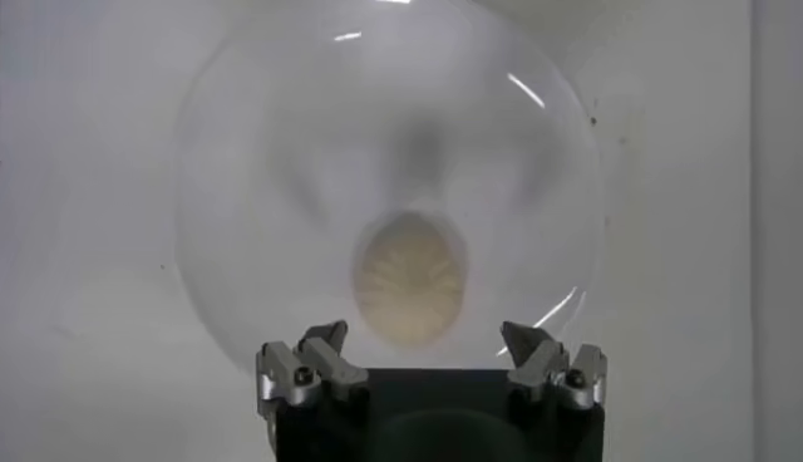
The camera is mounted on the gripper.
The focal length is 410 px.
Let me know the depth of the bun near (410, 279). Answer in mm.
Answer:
About 308 millimetres.
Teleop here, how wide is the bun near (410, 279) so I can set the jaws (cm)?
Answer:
About 8.7 centimetres.
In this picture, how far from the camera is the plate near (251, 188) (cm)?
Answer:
About 29.2 centimetres.
